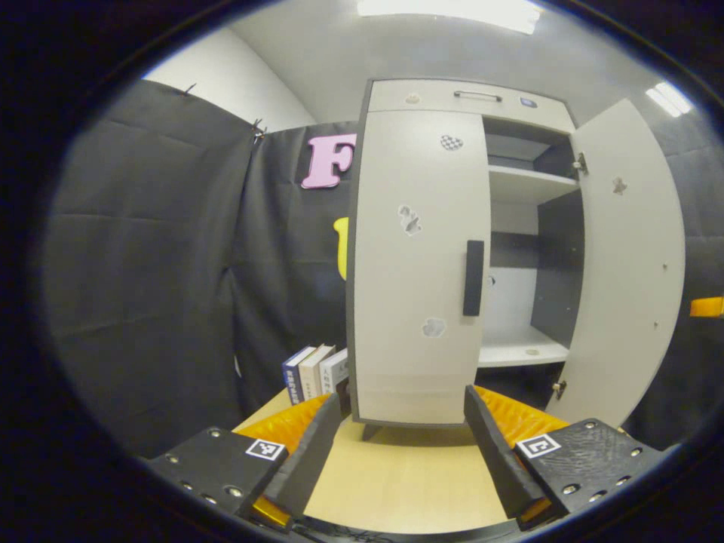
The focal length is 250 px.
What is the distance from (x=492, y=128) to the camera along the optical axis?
44.4 centimetres

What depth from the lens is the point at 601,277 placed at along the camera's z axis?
30.7 cm

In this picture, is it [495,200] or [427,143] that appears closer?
[427,143]

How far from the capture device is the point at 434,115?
0.416 m

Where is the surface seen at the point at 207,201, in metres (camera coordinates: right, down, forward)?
(-0.715, -0.351, 0.890)

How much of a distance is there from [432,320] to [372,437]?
496 mm

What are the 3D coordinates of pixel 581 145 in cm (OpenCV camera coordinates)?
(49.0, -34.5, 30.3)

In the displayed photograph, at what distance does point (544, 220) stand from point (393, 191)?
49.4 cm

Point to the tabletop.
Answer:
(401, 475)

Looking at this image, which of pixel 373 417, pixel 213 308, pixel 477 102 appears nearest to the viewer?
pixel 477 102

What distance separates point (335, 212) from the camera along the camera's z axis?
1.057m

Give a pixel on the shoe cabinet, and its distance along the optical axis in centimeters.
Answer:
(446, 250), 43.1 centimeters

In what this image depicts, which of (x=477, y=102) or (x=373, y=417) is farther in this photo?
(x=373, y=417)

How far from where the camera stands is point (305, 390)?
0.594 metres

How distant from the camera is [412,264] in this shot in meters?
0.450

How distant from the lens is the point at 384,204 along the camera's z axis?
45.6 centimetres

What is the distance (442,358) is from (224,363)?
98.4cm

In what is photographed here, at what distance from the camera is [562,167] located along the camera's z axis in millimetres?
418

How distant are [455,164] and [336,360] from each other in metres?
0.631
